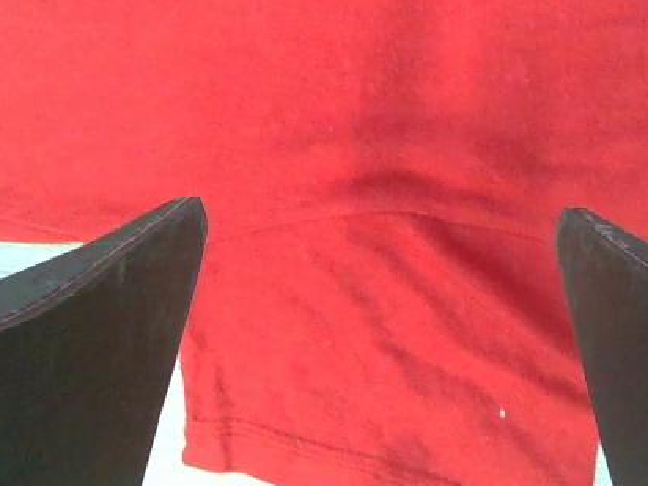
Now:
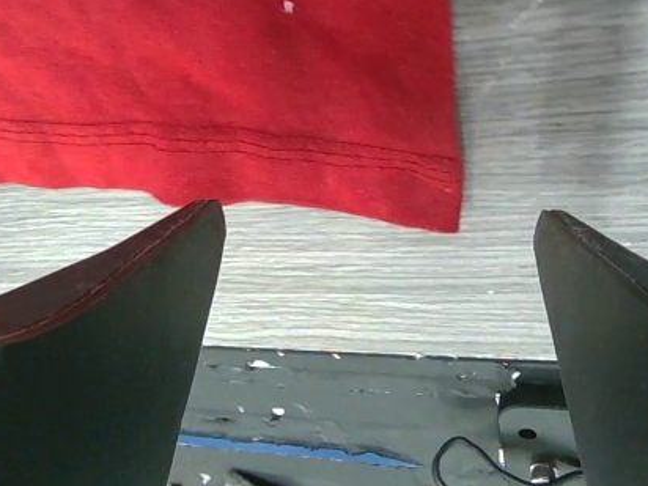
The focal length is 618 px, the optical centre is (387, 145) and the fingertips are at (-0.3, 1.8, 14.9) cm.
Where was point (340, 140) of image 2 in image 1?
out of view
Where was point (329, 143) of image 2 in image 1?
out of view
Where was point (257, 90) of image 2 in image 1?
[464, 457]
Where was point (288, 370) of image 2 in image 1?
out of view
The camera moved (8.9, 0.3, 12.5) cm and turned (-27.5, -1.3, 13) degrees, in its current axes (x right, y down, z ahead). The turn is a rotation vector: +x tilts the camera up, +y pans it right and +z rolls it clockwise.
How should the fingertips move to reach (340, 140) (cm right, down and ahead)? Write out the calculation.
Match in image 1: out of view, so can't triangulate
Depth ≈ 16.9 cm
Right of the camera = (x − centre x) × depth ÷ focal length = (340 − 387) × 16.9 ÷ 618 = -1.3 cm
Down from the camera = (y − centre y) × depth ÷ focal length = (140 − 145) × 16.9 ÷ 618 = -0.1 cm
From the fingertips = (right, down, depth) − fingertips = (-1.3, -0.1, 16.9) − (-0.3, 1.8, 14.9) = (-1.0, -1.9, 2.0) cm
Would closing now pinch that exact spot? no
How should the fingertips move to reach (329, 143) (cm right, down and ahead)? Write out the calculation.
Match in image 1: out of view, so can't triangulate
Depth ≈ 17.1 cm
Right of the camera = (x − centre x) × depth ÷ focal length = (329 − 387) × 17.1 ÷ 618 = -1.6 cm
Down from the camera = (y − centre y) × depth ÷ focal length = (143 − 145) × 17.1 ÷ 618 = -0.1 cm
From the fingertips = (right, down, depth) − fingertips = (-1.6, -0.1, 17.1) − (-0.3, 1.8, 14.9) = (-1.3, -1.9, 2.2) cm
Would closing now pinch that exact spot? no
